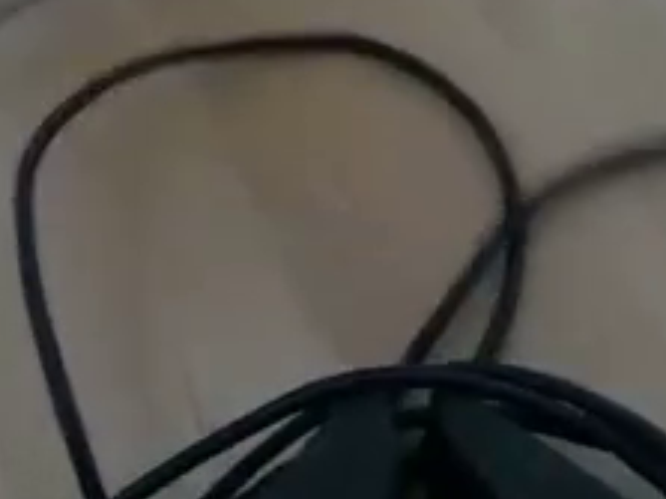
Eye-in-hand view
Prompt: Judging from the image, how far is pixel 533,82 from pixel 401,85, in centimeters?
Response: 1.8

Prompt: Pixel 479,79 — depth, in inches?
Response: 5.4

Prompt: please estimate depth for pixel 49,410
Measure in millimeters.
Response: 124

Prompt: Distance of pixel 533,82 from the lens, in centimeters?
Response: 13.4

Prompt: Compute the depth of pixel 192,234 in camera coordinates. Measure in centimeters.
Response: 13.2

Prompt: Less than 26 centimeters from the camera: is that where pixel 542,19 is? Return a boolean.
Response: true

